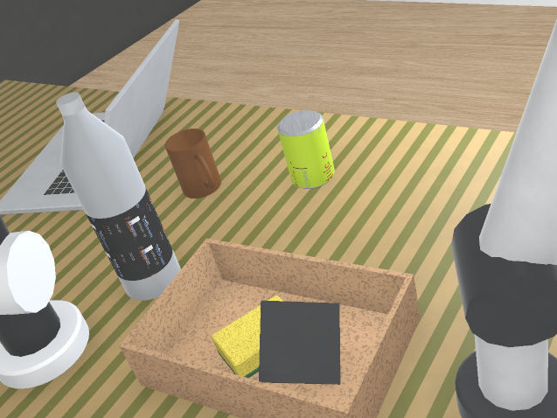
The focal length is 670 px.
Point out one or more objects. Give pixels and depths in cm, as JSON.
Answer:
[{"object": "mug", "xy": [193, 163], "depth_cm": 111.5}, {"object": "bottle", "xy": [115, 201], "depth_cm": 87.5}, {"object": "tile", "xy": [299, 343], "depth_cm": 78.2}, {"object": "can", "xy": [306, 149], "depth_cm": 105.0}]

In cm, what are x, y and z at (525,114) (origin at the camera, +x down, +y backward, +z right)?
(-7.1, -50.3, 18.5)

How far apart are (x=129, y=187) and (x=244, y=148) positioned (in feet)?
1.324

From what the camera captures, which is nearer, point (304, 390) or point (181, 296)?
point (304, 390)

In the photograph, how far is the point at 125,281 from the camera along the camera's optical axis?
96.3 centimetres

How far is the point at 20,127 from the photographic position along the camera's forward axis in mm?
1565

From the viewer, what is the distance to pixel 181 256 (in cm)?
103.9

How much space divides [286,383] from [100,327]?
307 millimetres

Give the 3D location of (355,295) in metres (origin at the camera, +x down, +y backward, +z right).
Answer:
(0.109, -0.850, 0.097)

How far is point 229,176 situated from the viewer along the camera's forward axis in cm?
118.9

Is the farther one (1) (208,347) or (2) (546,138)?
(1) (208,347)

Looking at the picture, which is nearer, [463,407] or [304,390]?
[463,407]

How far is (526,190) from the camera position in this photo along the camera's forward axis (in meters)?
0.513

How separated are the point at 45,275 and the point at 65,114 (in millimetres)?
209

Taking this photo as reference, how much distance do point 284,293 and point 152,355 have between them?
213 millimetres

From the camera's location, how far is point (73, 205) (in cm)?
121.1

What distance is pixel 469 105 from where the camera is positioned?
2.419 m

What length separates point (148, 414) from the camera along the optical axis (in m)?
0.812
